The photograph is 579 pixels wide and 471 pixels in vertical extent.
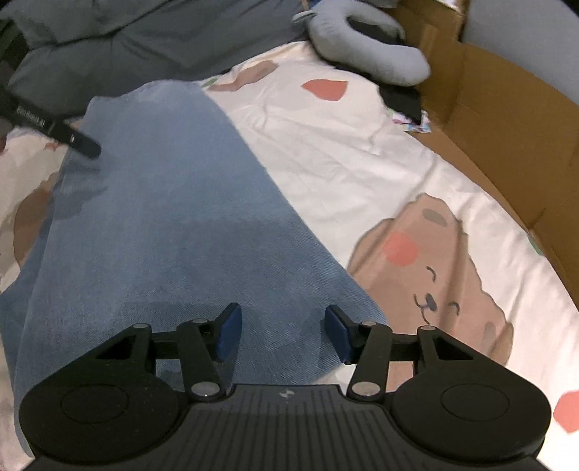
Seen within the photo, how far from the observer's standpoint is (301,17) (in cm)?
43.8

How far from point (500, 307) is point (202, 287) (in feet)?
0.99

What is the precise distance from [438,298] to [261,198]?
0.649 ft

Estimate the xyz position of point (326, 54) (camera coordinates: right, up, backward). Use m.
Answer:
(0.076, 0.370, -0.463)

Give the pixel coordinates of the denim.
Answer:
(174, 224)

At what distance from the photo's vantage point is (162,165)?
286 millimetres

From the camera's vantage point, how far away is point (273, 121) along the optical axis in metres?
0.41

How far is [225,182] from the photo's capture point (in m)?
0.27

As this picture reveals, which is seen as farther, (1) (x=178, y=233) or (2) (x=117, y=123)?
(2) (x=117, y=123)

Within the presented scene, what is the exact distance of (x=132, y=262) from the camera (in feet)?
0.74

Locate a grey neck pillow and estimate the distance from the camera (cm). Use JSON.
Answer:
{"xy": [364, 51], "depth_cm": 42.6}

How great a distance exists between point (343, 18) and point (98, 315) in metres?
0.64

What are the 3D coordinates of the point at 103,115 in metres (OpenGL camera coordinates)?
(-0.301, 0.197, -0.335)

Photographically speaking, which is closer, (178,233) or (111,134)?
(178,233)

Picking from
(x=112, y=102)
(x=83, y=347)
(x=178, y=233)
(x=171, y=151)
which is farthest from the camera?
(x=112, y=102)

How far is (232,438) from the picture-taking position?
0.04 metres

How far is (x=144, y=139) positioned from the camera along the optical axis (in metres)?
0.31

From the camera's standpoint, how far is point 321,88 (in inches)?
16.75

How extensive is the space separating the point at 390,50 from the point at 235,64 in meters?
0.33
